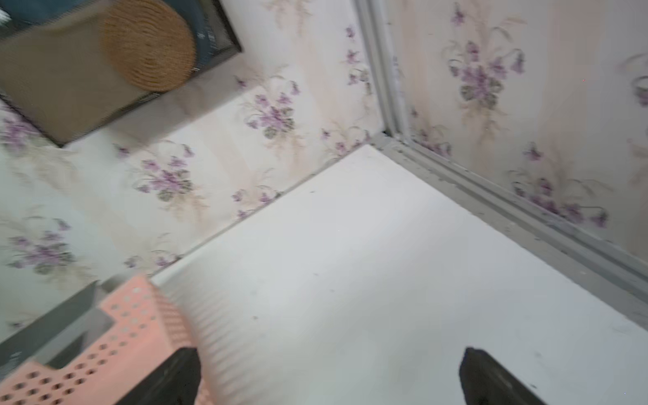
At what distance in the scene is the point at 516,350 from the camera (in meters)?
0.232

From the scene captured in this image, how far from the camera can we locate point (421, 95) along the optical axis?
1.639 ft

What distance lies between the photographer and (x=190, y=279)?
46.6cm

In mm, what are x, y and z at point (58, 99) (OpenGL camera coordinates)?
(-314, 114, -331)

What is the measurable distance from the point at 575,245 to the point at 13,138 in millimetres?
741

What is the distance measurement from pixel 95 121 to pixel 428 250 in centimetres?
44.4

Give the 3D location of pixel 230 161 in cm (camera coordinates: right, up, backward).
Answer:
(-17.8, 7.3, -53.5)

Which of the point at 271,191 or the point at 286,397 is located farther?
the point at 271,191

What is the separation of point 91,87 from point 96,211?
23.3 centimetres

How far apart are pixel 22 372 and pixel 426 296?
1.564ft

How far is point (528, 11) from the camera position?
28.4 centimetres

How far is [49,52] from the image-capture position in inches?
12.27

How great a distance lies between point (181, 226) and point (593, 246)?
62.8cm

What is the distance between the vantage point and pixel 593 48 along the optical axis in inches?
9.86

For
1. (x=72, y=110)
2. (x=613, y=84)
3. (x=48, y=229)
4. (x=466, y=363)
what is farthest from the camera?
(x=48, y=229)

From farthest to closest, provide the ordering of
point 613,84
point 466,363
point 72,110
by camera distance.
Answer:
point 72,110
point 613,84
point 466,363

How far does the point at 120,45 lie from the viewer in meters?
0.333

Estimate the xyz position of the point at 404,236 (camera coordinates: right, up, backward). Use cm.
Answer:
(10.5, -4.1, -35.9)

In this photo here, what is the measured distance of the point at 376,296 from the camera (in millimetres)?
315

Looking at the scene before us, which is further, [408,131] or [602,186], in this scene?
[408,131]

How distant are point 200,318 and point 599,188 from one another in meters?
0.513

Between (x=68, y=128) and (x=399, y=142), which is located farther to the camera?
(x=399, y=142)

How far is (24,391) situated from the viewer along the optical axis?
33.2 centimetres
